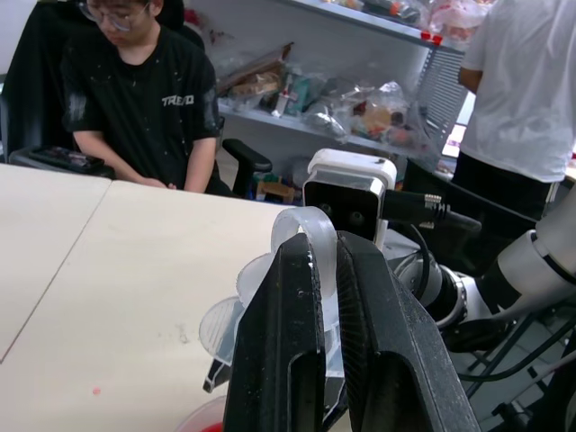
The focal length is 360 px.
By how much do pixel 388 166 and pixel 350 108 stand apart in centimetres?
144.5

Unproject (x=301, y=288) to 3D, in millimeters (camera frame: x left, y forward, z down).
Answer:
(-2, 70, 14)

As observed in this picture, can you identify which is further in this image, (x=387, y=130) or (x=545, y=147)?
(x=387, y=130)

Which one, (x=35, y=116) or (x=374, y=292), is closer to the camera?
(x=374, y=292)

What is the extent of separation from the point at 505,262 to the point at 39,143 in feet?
3.941

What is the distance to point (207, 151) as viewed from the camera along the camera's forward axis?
3.519 ft

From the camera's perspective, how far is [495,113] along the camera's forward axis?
106.4cm

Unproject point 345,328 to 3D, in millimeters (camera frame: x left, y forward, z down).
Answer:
(-12, 74, 23)

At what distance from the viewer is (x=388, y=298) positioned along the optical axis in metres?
0.068

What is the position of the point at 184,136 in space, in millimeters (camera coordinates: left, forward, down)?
(305, 1043, -243)

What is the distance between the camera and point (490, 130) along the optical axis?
1.074 m

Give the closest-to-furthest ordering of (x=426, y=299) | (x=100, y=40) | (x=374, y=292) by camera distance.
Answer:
(x=374, y=292) < (x=426, y=299) < (x=100, y=40)

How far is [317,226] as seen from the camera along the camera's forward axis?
10.2 centimetres

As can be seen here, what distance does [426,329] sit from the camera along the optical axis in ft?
0.214

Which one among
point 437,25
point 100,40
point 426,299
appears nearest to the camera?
point 426,299

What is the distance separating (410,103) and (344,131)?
0.332m

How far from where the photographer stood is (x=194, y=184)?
106.5 centimetres

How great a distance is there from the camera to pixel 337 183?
0.585 feet

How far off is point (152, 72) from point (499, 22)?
1007mm

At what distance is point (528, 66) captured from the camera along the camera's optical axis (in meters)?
0.988

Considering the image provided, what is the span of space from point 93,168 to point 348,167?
0.807 m

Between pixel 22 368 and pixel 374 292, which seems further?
pixel 22 368

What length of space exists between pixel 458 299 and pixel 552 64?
1.003m
